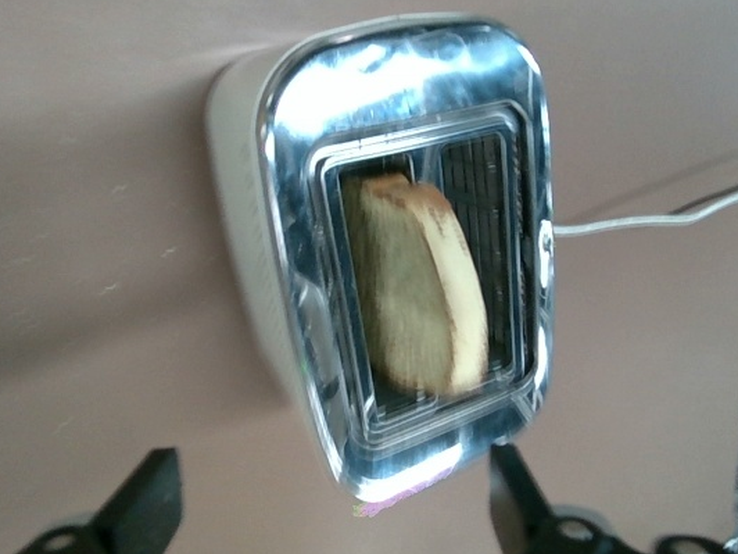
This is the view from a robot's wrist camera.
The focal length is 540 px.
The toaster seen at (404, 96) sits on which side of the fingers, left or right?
Right
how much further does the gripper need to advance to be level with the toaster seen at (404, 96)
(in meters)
Around 0.083 m
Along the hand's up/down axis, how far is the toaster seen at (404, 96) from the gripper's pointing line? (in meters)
0.123 m up
